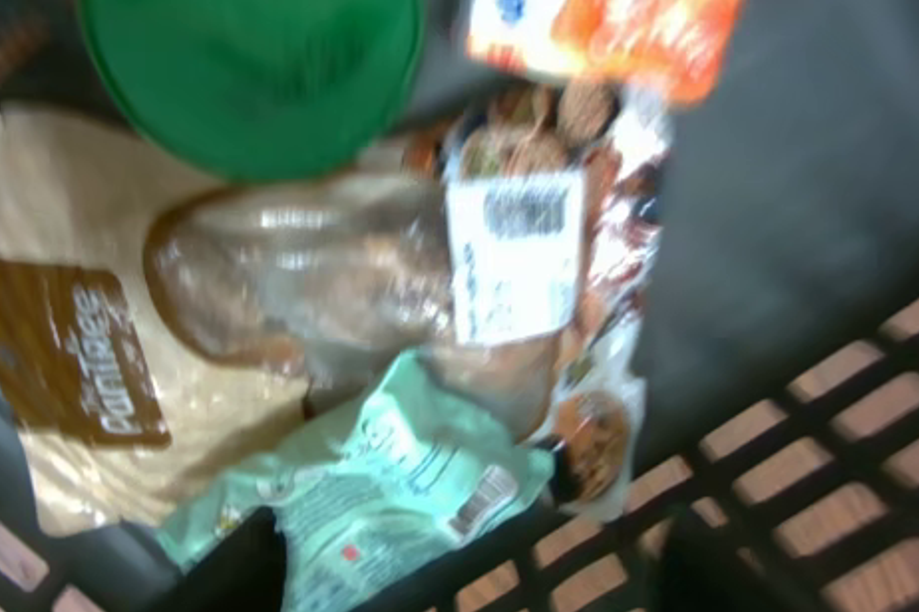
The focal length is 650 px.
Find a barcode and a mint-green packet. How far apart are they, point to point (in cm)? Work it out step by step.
Barcode: at (496, 489), depth ≈ 21.2 cm
Mint-green packet: at (402, 473), depth ≈ 20.3 cm
Difference across the image ≈ 3.1 cm
Depth difference = 21.2 − 20.3 = 0.9 cm
Straight-line distance = √(difference across the image² + depth difference²) = √(3.1² + 0.9²) = 3.2 cm
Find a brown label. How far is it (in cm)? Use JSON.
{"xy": [48, 310], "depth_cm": 20.3}
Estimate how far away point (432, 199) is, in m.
0.199
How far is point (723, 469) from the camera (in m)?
0.214
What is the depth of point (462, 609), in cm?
23.9
